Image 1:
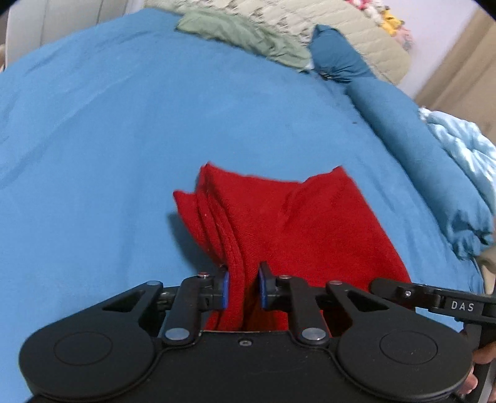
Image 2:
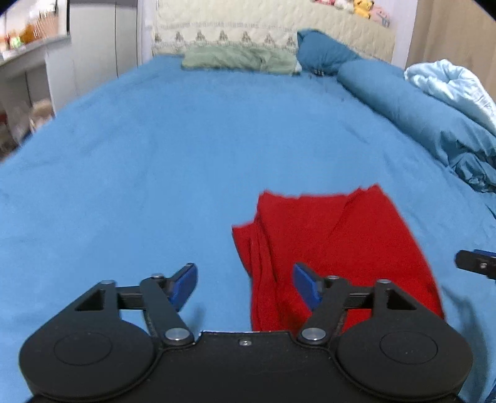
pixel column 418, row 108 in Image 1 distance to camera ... 783 mm.
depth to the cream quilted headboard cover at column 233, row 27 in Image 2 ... 1131 mm.
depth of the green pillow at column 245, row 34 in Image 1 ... 758 mm.
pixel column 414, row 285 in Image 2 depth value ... 192 mm.
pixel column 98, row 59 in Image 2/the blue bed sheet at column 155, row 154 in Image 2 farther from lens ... Pixel column 98, row 59 in Image 2.
